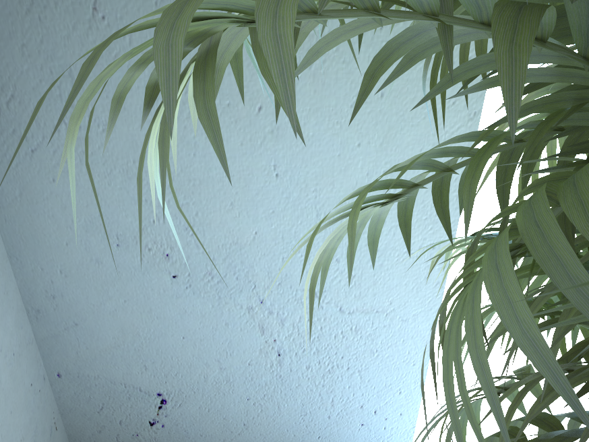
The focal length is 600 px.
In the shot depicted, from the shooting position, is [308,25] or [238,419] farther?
[238,419]

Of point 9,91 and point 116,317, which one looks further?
point 116,317

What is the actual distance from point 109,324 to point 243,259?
0.44m

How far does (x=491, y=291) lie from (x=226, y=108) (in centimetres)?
113

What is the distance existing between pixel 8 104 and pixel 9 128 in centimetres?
6

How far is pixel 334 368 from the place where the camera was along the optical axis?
5.77ft

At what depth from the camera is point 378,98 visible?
127 centimetres

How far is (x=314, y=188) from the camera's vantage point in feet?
4.60

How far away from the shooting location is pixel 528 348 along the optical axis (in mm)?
191

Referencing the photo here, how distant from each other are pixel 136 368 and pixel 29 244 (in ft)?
1.62

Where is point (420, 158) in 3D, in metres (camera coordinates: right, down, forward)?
(0.08, -0.04, 0.39)

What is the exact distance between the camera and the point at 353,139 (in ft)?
4.36

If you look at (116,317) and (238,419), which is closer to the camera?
(116,317)

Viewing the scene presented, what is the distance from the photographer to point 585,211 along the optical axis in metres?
0.20

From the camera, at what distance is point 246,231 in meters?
1.47

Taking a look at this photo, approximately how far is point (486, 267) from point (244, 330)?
1.49 meters

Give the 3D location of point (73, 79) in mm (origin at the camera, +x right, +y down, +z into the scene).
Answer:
(-456, -293, 1250)

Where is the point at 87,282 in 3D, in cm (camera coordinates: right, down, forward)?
(-54, 16, 157)

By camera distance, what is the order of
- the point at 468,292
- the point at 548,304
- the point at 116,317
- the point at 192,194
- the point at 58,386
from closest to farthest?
1. the point at 468,292
2. the point at 548,304
3. the point at 192,194
4. the point at 116,317
5. the point at 58,386

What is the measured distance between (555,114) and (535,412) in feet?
0.54

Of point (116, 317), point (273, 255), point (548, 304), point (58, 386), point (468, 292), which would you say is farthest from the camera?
point (58, 386)

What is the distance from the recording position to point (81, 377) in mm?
1775

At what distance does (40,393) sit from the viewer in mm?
1727
